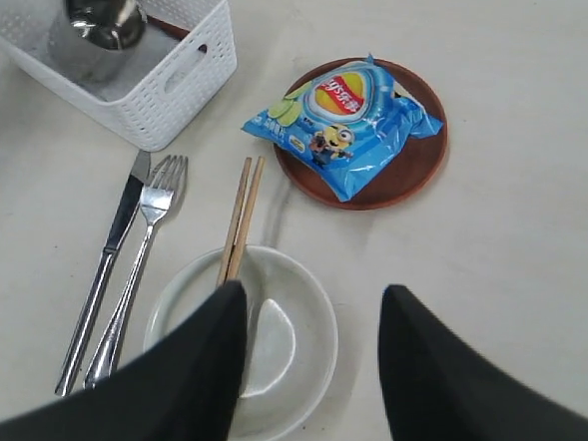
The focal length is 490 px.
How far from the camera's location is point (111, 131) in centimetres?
45.7

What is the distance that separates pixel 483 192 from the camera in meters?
0.406

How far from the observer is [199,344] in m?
0.086

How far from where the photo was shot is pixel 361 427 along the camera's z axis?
35.4 cm

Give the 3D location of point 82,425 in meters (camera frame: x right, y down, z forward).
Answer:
(-0.025, 0.024, 0.059)

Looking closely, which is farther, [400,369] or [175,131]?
[175,131]

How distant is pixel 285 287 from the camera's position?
1.209 feet

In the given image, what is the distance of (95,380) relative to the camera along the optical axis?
376 mm

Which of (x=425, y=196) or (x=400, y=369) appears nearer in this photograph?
(x=400, y=369)

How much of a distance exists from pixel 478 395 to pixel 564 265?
0.358 meters

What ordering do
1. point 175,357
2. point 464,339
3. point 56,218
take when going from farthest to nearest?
1. point 56,218
2. point 464,339
3. point 175,357

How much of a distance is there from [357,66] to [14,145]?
0.322 m

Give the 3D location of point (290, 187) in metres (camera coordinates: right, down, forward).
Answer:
(-0.003, -0.029, 0.422)

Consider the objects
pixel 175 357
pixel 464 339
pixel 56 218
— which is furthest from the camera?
pixel 56 218

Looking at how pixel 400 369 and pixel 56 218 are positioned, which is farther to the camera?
pixel 56 218

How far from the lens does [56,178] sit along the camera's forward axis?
0.443 meters

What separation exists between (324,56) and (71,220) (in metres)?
0.274

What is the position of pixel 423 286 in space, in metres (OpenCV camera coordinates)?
(0.100, 0.051, 0.383)

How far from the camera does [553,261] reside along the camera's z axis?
382 mm

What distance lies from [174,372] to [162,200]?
0.359 m

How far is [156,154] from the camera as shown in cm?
44.6

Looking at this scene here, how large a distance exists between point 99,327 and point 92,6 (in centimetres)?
28.7

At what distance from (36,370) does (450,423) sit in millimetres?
392
